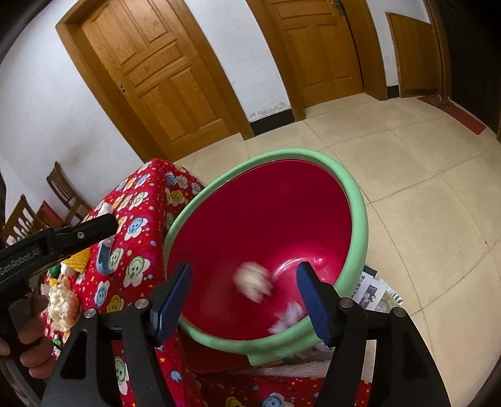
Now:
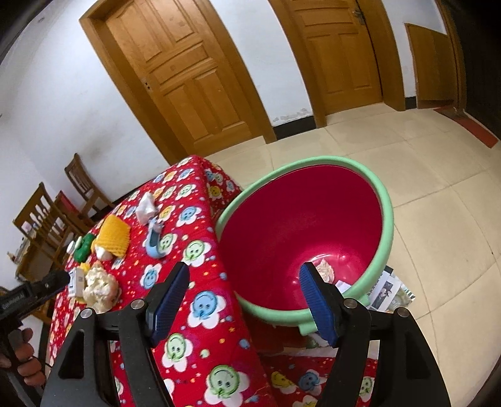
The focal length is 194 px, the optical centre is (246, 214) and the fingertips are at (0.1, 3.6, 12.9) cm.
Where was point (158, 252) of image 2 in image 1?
[106, 268]
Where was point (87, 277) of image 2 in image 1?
[49, 295]
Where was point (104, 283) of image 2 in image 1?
[63, 300]
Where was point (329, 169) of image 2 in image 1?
[291, 164]
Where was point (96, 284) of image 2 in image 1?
[57, 301]
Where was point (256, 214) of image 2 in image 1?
[213, 220]
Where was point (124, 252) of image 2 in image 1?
[83, 267]
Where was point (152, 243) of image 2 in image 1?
[102, 259]
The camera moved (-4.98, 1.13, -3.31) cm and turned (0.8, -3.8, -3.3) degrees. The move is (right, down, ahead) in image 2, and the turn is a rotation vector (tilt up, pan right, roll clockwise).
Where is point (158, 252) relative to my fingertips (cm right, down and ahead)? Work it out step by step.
Match in image 1: (106, 268)
Lens distortion: too large to triangulate
Depth: about 22.4 cm
Right of the camera: about -11.1 cm
Down from the camera: about 4.7 cm
From the fingertips = (right, down, depth) - fingertips = (-11.1, 4.7, 22.4) - (0.1, 3.6, 12.9) = (-11.2, 1.1, 9.5) cm
Between the fingers? no
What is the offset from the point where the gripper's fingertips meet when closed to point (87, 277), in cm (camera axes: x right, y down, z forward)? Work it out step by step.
Match in image 1: (49, 295)
Lens distortion: too large to triangulate
Depth: about 19.6 cm
Right of the camera: about -22.7 cm
Down from the camera: about 9.1 cm
From the fingertips = (right, down, depth) - fingertips = (-22.7, 9.1, 19.6) - (0.1, 3.6, 12.9) = (-22.8, 5.5, 6.7) cm
Between the fingers? no
